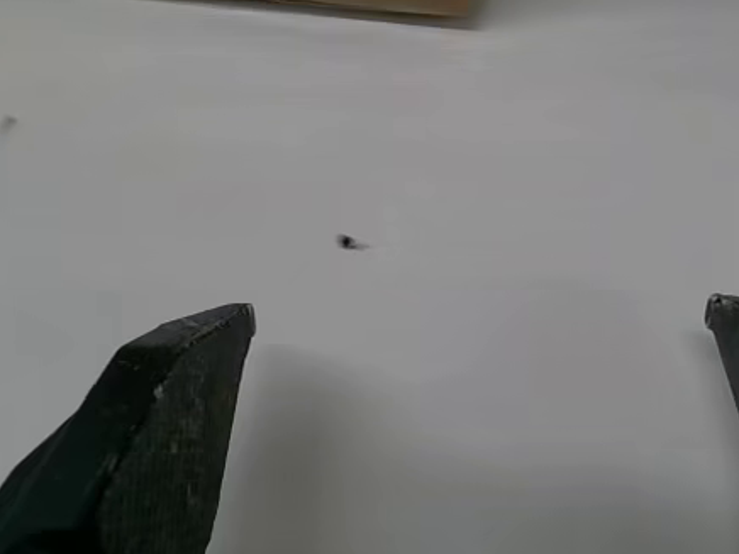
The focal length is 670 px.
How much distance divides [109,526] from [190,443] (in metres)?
0.02

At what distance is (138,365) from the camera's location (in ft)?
0.24

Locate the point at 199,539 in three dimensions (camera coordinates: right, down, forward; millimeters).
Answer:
(-20, 31, 80)

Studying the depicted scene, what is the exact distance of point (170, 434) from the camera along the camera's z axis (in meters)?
0.07

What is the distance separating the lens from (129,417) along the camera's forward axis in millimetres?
68

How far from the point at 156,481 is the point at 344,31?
143 mm

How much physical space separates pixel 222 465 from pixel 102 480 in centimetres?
2.9

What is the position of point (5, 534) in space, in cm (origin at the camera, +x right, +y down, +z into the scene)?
(-3.1, 2.2, 6.0)

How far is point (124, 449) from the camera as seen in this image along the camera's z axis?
0.06 m

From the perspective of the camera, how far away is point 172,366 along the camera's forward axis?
2.95 inches

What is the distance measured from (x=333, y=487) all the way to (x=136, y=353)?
1.63 inches

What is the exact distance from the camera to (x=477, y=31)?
0.18 m

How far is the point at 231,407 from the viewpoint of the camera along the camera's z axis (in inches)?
3.70

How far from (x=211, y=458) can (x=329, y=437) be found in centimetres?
2.8

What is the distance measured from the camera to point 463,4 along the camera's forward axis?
0.17m

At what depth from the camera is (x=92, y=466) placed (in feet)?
0.21

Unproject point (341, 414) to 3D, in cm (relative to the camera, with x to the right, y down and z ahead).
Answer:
(-0.4, 2.3, 11.3)
